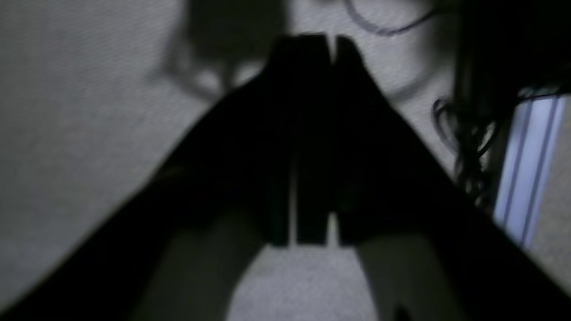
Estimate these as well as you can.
Question: How far into the scene is pixel (106, 90), counting from the camera?
1: 68.9 cm
2: 136.8 cm
Answer: 1

Question: Tell me if pixel (16, 156) is nearer to the camera than 120 cm.
1: No
2: Yes
Answer: 2

Question: How far is pixel (97, 35) located from pixel (137, 22)?
1: 24.3 cm
2: 12.1 cm
3: 3.0 cm
4: 6.0 cm
Answer: 4

